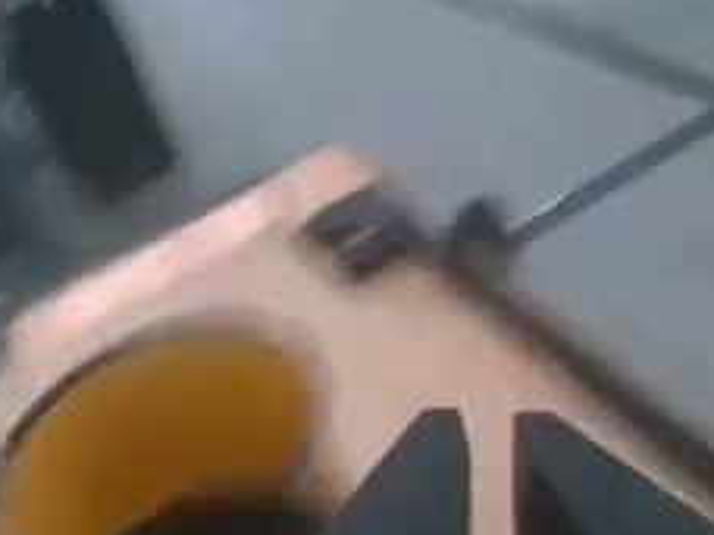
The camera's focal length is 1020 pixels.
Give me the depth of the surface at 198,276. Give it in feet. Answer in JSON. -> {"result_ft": 3}
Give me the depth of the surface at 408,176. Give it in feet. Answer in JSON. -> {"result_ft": 8}
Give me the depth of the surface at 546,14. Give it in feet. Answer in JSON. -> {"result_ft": 9}
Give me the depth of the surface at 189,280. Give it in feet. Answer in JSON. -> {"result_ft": 3}
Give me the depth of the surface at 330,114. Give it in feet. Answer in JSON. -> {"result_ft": 9}
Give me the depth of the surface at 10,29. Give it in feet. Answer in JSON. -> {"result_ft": 8}
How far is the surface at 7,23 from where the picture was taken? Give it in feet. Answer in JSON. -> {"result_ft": 8}
